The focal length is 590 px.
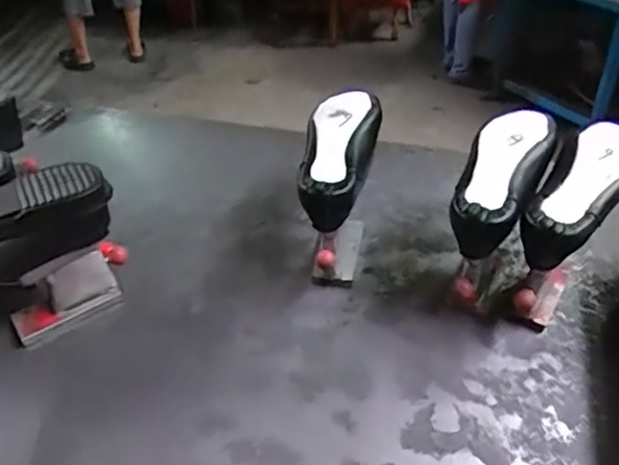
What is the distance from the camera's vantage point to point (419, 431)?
65.7cm

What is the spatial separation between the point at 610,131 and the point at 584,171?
3.76 inches

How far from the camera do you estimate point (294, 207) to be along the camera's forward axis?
3.229ft

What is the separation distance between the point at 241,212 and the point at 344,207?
0.281m

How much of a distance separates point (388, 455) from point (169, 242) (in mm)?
459

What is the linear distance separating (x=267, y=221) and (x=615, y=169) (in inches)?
20.40

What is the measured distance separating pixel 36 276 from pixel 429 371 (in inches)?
19.84

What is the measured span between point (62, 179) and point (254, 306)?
29.8 cm

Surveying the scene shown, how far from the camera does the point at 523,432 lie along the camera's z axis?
656 mm

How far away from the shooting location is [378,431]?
65.4cm

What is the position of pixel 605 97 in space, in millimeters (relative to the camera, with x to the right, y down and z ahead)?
(1190, -546, 2365)

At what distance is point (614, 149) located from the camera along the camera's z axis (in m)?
0.754

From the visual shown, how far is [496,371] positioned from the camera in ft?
2.365

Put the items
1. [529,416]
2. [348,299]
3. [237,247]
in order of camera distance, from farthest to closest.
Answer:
[237,247]
[348,299]
[529,416]

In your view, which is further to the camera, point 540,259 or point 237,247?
point 237,247

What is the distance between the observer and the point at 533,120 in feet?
2.666

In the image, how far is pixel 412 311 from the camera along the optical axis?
2.696 feet

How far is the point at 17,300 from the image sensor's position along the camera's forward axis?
817mm

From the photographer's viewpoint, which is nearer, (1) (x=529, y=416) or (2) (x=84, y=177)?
(1) (x=529, y=416)

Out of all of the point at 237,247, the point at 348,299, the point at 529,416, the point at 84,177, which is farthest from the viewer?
the point at 237,247

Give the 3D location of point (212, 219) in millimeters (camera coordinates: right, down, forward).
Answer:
(-170, -23, 1032)

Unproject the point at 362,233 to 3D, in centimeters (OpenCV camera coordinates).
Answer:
(8.5, 0.2, 93.3)

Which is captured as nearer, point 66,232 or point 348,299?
point 66,232
